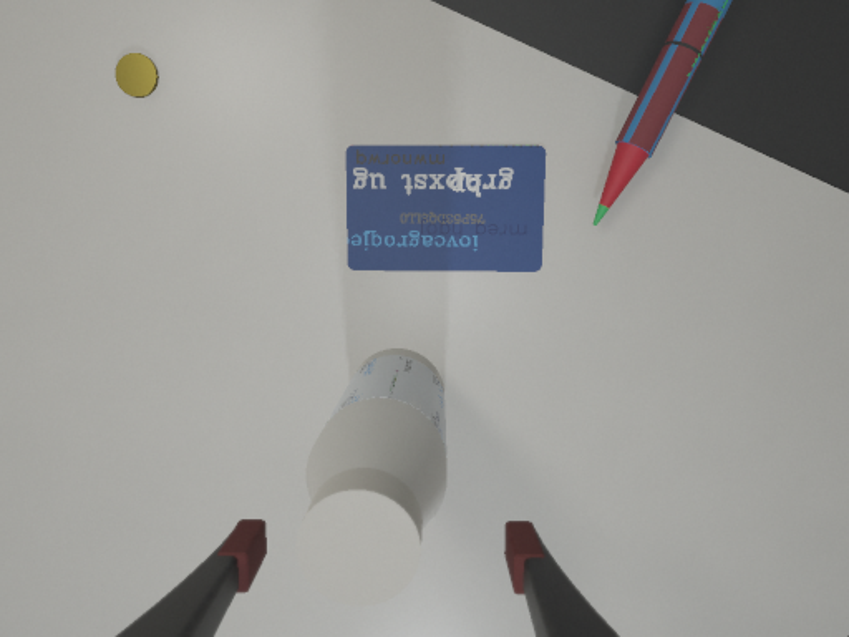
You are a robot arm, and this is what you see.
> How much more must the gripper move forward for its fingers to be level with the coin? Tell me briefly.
0.118 m or so.
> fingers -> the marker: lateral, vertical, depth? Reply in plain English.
Estimate: 0.104 m to the right, 0.134 m up and 0.099 m forward.
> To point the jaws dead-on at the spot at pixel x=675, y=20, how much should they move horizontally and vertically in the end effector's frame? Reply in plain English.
0.114 m to the right and 0.167 m up in the gripper frame.
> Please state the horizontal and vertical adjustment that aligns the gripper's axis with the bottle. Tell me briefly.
Just 0.002 m to the left and 0.019 m up.
